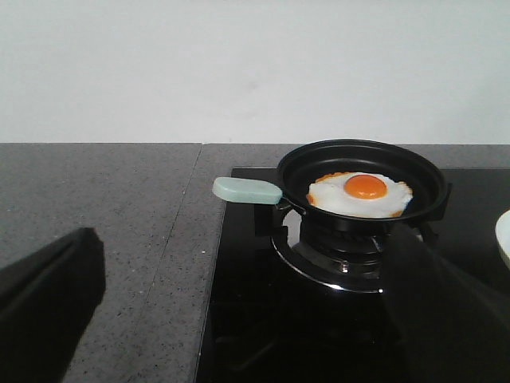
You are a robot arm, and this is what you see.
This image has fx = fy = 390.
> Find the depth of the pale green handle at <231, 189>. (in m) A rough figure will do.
About 0.32 metres from the camera.
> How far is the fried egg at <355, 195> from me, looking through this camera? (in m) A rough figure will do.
Close to 0.39 metres.
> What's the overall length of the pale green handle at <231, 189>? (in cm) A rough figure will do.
Roughly 6 centimetres at its longest.
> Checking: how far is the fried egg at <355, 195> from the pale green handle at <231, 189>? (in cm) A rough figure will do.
The distance is about 14 centimetres.
